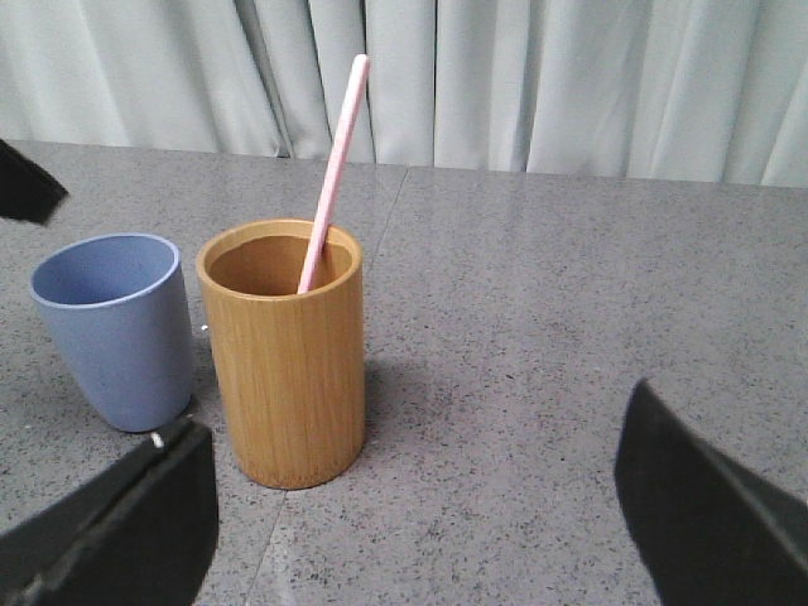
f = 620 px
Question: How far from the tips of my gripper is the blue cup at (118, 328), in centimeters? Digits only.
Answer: 26.3

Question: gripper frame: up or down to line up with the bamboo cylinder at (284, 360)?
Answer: down

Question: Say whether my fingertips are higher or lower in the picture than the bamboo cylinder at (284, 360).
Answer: lower

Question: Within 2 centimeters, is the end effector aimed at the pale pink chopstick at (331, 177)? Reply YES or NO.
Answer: NO

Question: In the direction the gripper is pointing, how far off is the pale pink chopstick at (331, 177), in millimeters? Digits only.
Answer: 226

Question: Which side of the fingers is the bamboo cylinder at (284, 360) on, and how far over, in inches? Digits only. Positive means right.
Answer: -2.4

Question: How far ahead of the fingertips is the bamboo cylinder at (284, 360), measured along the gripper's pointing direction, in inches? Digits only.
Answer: 6.7

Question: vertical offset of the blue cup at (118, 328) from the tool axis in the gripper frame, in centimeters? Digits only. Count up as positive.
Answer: -6.5

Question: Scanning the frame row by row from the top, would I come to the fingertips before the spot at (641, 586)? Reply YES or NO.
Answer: YES

